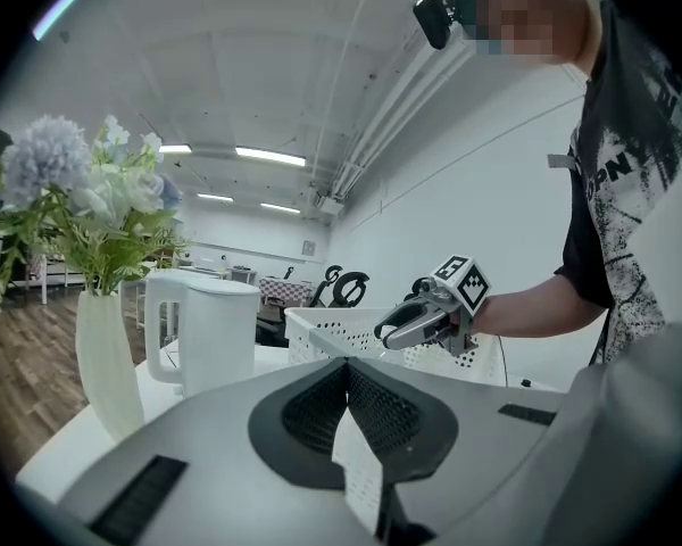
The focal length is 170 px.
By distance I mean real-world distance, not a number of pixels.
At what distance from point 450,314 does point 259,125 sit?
162.16 inches

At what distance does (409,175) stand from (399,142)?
824mm

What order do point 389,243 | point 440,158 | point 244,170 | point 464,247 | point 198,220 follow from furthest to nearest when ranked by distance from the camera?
point 198,220 → point 244,170 → point 389,243 → point 440,158 → point 464,247

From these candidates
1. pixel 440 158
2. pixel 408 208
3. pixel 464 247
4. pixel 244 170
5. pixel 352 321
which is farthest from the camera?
pixel 244 170

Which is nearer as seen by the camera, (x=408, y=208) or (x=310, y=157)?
(x=408, y=208)

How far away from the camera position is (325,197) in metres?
4.04

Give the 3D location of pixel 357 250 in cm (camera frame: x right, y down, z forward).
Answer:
(32.2, -43.5, 333.8)

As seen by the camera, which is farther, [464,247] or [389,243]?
[389,243]

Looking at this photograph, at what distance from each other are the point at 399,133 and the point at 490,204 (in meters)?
2.15

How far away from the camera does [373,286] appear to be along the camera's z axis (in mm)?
2468

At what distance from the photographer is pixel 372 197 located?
296.6cm

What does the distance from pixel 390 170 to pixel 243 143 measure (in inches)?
130.07

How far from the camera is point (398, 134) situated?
220.5cm

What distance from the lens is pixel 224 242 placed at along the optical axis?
5533mm

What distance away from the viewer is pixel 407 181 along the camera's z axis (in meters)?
1.92

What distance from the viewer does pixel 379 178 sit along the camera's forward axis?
2.78 meters

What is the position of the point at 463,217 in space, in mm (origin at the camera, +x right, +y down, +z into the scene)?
(930, -424, 1115)

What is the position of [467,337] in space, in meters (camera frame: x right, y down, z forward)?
(0.218, 0.111, 0.246)

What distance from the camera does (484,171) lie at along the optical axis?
0.91 m

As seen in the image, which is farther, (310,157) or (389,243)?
(310,157)

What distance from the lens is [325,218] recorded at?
6258mm

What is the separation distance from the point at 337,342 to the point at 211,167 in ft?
19.41

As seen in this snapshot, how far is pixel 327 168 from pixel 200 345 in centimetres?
435.2
